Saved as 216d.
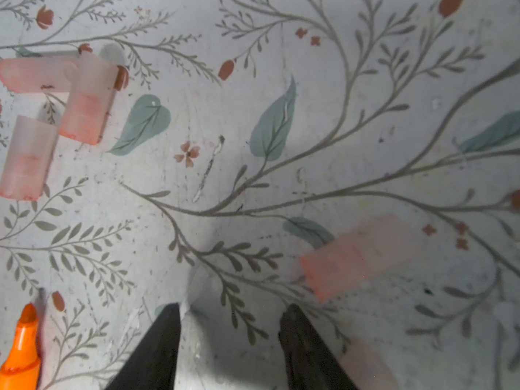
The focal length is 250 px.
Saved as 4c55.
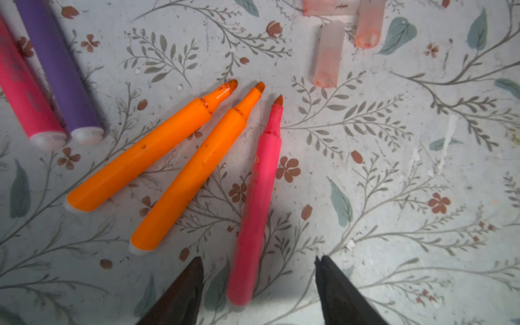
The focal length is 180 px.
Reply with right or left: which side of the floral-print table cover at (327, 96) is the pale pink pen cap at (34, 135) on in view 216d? left
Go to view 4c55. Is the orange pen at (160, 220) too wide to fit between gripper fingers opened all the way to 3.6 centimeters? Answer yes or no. no
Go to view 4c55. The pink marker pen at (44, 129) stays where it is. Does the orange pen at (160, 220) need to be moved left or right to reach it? left
